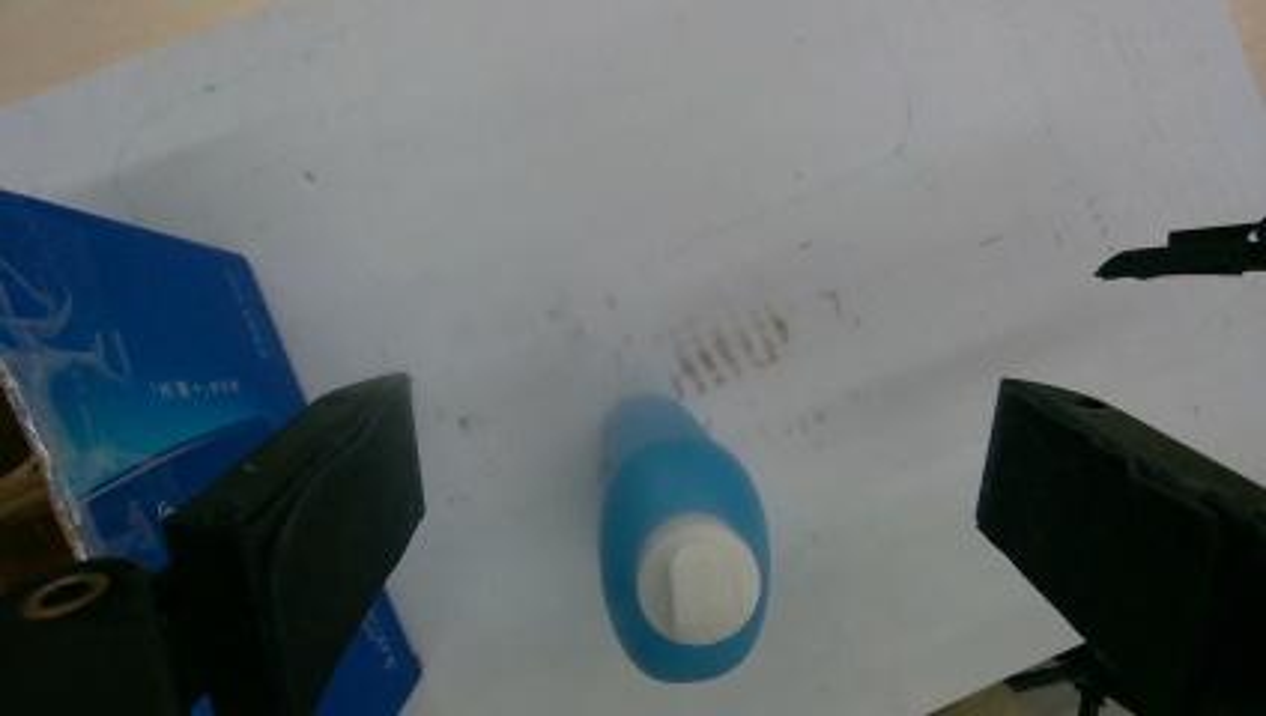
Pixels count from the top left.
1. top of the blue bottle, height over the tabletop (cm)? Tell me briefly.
Its top is 19 cm up.
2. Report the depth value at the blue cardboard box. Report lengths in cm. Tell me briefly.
Depth: 23 cm.
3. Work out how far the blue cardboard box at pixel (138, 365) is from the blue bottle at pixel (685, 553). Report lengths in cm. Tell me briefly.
21 cm
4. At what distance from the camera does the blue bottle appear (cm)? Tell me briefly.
I'd estimate 17 cm.
